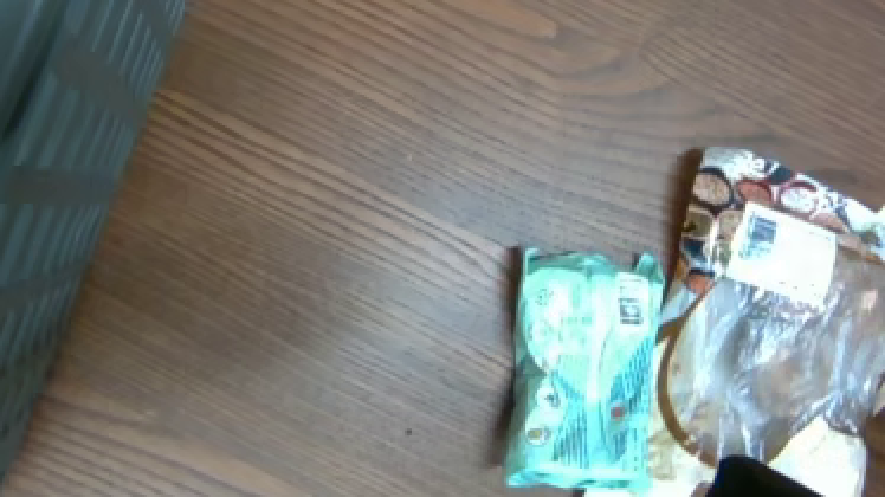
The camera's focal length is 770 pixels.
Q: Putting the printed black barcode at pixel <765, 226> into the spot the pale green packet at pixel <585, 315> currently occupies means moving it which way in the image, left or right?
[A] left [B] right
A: [A]
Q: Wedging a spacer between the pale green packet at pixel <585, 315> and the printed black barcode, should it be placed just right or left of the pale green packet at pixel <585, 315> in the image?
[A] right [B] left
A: [A]
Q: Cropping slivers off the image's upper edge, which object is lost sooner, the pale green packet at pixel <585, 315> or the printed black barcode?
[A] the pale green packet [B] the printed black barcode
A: [B]
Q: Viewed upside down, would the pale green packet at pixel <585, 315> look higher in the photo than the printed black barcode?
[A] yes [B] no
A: [A]
